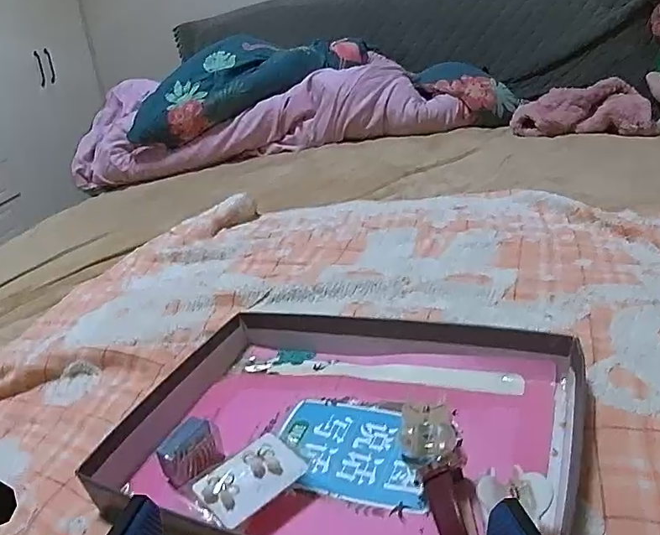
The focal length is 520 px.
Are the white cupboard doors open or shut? Shut
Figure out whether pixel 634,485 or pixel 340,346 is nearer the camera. Pixel 634,485.
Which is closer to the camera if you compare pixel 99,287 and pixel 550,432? Pixel 550,432.
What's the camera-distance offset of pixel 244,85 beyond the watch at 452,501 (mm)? 1334 millimeters.
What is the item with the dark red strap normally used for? Telling the time
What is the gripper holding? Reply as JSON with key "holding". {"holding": null}
